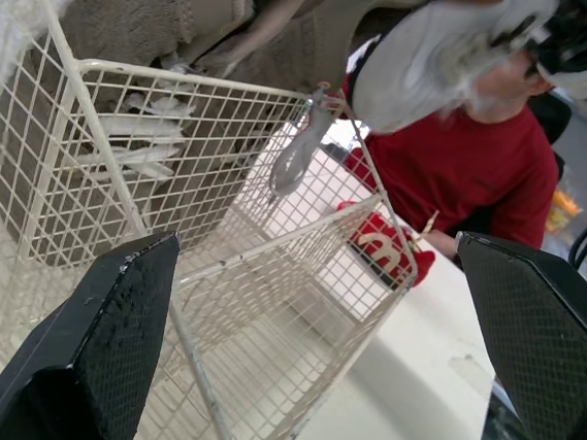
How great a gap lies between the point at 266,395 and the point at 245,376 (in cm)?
2.0

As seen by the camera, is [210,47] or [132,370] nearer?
[132,370]

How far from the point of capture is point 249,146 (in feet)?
0.896

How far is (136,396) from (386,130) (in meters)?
0.217

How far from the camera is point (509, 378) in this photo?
0.080m

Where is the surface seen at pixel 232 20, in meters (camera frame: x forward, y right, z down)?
(0.154, -0.023, -0.077)

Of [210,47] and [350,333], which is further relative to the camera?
[350,333]

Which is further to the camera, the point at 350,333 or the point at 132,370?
the point at 350,333

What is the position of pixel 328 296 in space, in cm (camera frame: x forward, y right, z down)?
(42.1, 3.6, 7.8)

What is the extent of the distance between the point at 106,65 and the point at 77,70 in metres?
0.010

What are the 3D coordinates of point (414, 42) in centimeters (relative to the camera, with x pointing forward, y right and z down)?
(22.3, 6.6, -9.8)

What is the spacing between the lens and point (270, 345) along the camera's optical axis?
0.330 m

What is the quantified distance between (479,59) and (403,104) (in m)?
0.047

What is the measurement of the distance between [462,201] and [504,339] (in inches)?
35.83

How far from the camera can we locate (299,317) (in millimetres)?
373

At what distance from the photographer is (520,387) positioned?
7.6cm

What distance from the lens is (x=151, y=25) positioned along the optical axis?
0.145 metres

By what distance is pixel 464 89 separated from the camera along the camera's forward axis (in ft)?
0.781

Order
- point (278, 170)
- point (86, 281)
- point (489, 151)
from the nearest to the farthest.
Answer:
point (86, 281)
point (278, 170)
point (489, 151)

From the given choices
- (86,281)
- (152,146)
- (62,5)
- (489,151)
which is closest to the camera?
(86,281)

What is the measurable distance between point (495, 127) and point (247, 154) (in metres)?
0.785

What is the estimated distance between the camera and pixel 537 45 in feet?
0.762

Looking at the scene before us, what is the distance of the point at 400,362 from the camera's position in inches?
16.08
